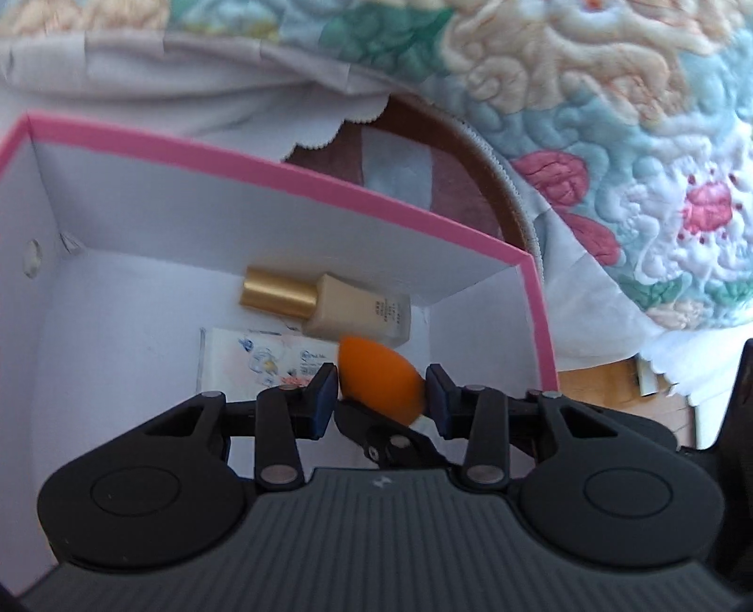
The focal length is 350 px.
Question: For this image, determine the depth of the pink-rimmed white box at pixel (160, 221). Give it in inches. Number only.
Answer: 5.8

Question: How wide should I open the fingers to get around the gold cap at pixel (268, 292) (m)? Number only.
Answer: 0.021

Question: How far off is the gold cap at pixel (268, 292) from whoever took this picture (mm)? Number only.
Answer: 193

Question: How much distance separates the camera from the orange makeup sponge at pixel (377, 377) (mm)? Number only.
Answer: 142

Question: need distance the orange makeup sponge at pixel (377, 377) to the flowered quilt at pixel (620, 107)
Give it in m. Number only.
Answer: 0.162

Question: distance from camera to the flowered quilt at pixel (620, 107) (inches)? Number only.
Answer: 4.4

